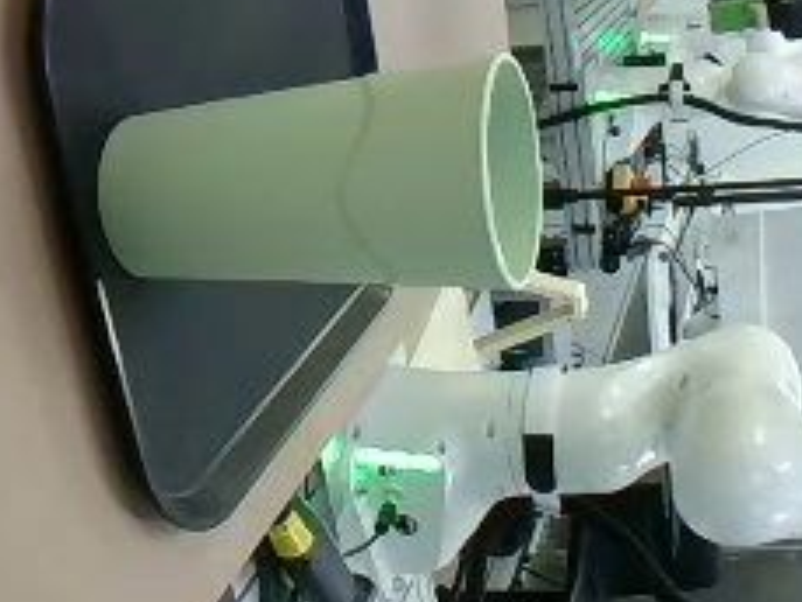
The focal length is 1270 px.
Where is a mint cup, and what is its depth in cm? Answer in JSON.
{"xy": [401, 180], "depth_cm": 41.8}
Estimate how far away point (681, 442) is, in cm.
100.2
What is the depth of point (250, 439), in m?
0.604
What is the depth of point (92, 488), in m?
0.464
